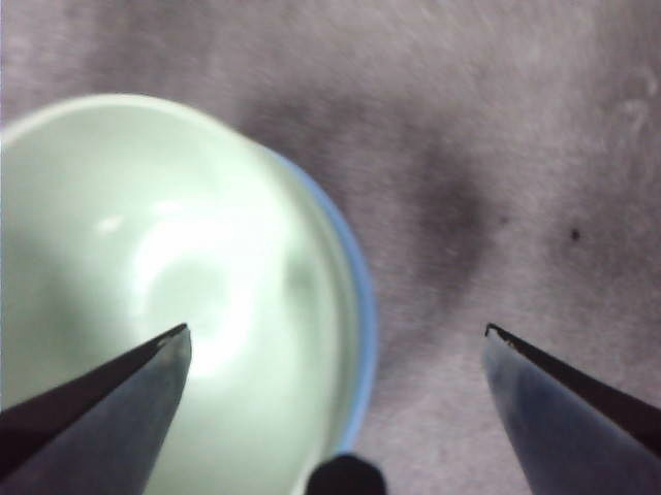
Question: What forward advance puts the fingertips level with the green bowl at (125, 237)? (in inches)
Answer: approximately 2.3in

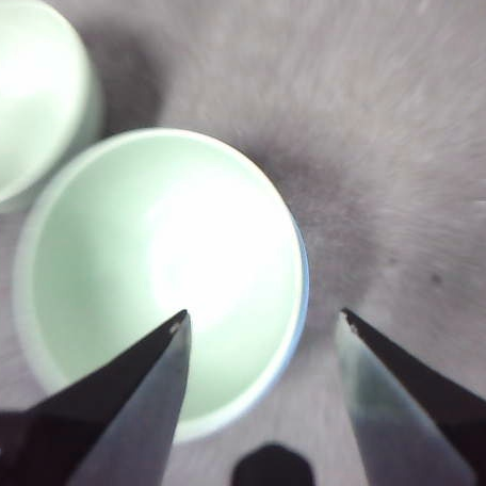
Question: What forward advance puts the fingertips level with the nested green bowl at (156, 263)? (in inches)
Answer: approximately 5.1in

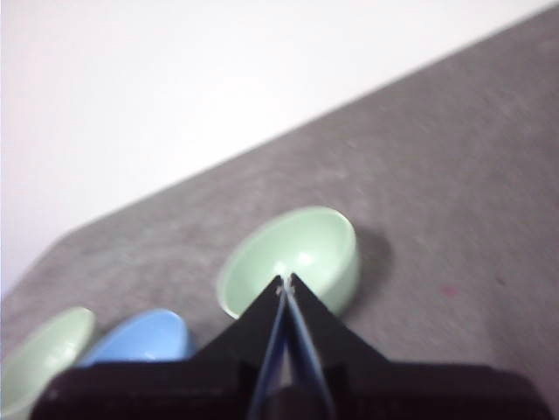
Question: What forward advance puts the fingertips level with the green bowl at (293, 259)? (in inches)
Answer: approximately 10.0in

